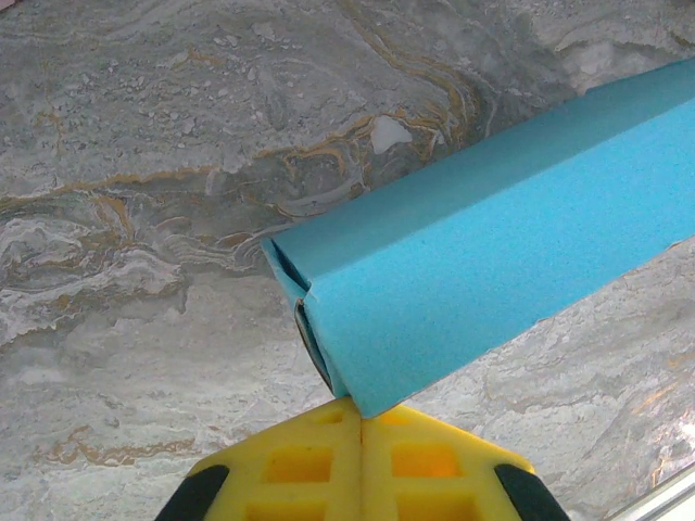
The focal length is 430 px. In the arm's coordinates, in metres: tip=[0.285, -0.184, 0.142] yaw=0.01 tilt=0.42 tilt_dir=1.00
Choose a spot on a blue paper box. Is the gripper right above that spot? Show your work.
Blue paper box: at (424, 274)
Going straight down, the gripper lands at: (298, 307)
Offset right in the picture: about 0.013 m
Offset up in the picture: about 0.033 m
Picture right, in the arm's axes = (cos(yaw), sin(yaw)) = (cos(0.01), sin(0.01)) = (1.000, 0.010)
Picture up, in the arm's axes = (-sin(yaw), cos(yaw)) = (-0.010, 1.000)
Move = offset right * picture right + offset up * picture up = 0.013 * (1.000, 0.010) + 0.033 * (-0.010, 1.000) = (0.013, 0.033) m
New position = tip + move = (0.285, -0.184) + (0.013, 0.033) = (0.298, -0.151) m
Length of the move = sqrt(0.013^2 + 0.033^2) = 0.035 m
Lined up (within 0.02 m)? 0.035 >= 0.02, so no
